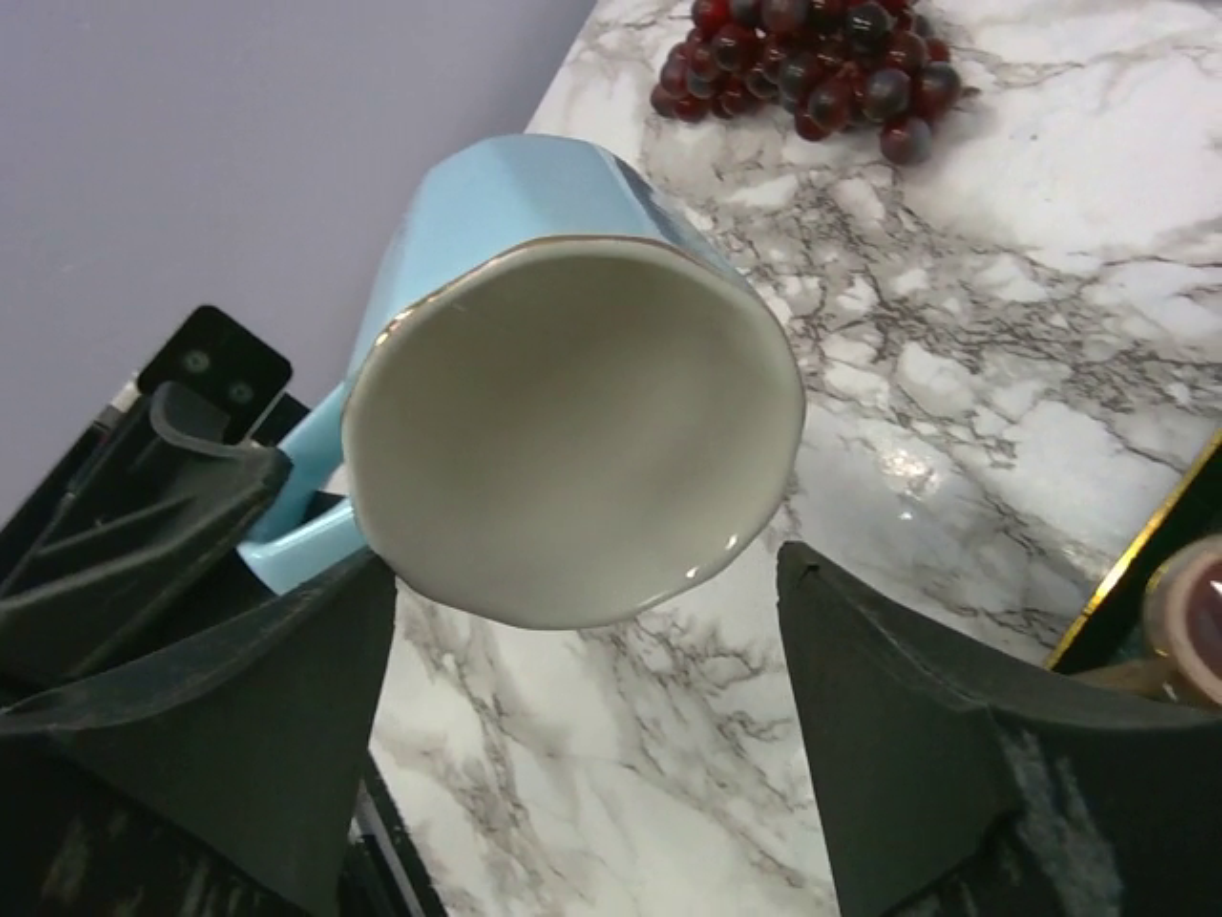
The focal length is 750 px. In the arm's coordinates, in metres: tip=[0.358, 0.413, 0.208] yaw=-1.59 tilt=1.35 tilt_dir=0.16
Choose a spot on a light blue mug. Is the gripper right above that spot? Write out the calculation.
Light blue mug: at (562, 419)
Where the gripper would land: (605, 568)
Offset right in the picture ≈ 0.006 m, after correcting for the viewing angle (in raw pixels, the point is left of the landing spot)
Offset up in the picture ≈ 0.025 m
Picture right, in the arm's axes = (cos(yaw), sin(yaw)) = (cos(-1.59), sin(-1.59)) = (-0.019, -1.000)
Picture up, in the arm's axes = (-sin(yaw), cos(yaw)) = (1.000, -0.019)
Move = offset right · picture right + offset up · picture up = 0.006 · (-0.019, -1.000) + 0.025 · (1.000, -0.019) = (0.025, -0.006) m
Target = tip + move = (0.358, 0.413) + (0.025, -0.006) = (0.383, 0.407) m
Distance to move = √(0.025² + (-0.006)²) = 0.026 m
Lined up (within 0.02 m)? 0.026 ≥ 0.02, so no
